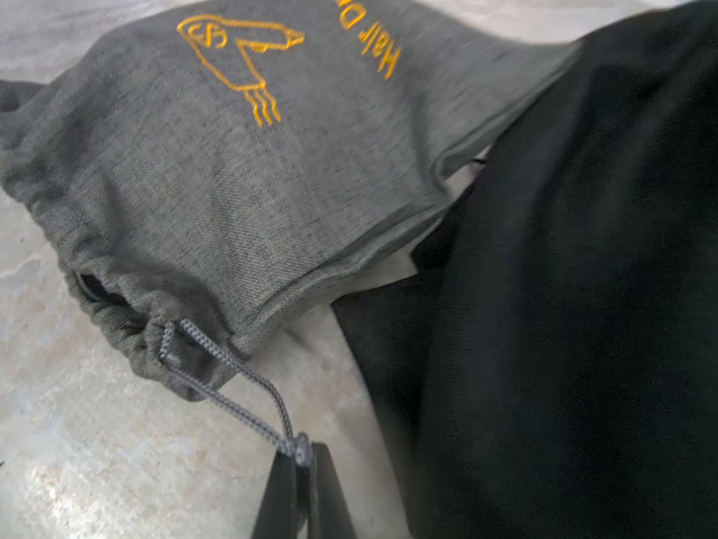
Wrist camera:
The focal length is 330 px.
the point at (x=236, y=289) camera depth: 5 in.
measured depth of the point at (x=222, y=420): 6 in.
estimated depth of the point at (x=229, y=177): 5 in.
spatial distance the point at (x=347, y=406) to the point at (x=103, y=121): 7 in.
